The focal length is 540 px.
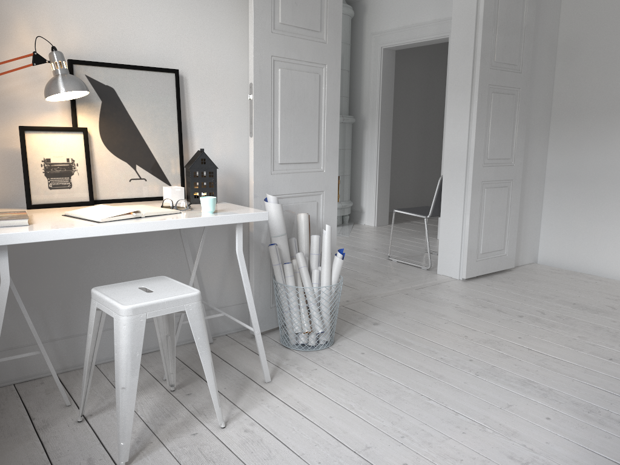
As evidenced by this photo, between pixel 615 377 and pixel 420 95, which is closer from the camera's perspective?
pixel 615 377

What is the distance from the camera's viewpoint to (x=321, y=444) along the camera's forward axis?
1.92 m

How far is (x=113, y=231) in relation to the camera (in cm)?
185

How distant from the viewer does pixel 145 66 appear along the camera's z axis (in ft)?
8.03

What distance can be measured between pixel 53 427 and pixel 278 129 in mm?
1720

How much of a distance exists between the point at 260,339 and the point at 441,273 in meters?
2.38

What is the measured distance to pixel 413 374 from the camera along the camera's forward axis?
251 cm

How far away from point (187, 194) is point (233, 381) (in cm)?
88

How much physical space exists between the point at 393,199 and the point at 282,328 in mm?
5203

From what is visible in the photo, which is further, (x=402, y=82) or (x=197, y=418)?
(x=402, y=82)

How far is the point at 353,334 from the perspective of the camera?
3005 millimetres

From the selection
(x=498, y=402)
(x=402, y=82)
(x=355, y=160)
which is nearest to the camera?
(x=498, y=402)

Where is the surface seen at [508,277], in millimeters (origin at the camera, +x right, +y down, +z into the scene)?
(1604, 374, 4330)

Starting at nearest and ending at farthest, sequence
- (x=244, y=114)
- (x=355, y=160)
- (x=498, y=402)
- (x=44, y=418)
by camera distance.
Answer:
(x=44, y=418)
(x=498, y=402)
(x=244, y=114)
(x=355, y=160)

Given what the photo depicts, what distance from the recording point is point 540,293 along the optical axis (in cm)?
388

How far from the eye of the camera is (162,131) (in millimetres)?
2531

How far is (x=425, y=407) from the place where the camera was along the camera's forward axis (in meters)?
2.20

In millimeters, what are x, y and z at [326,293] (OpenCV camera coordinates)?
(81, 318, 2695)

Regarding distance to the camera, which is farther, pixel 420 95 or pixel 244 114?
pixel 420 95

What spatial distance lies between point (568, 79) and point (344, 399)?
3630 mm

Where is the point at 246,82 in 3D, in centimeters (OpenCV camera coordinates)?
(-33, -78, 283)

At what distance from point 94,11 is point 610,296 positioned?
3706mm

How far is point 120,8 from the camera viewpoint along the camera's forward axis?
2.40 m
